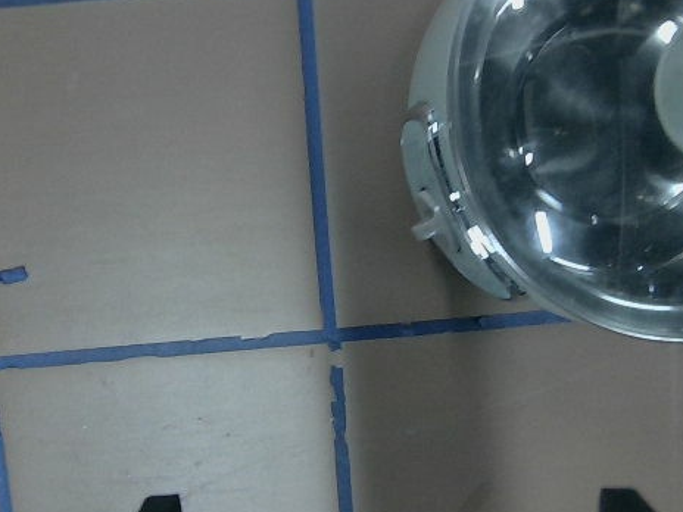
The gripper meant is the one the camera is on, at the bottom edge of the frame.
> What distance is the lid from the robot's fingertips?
Around 33.6 cm
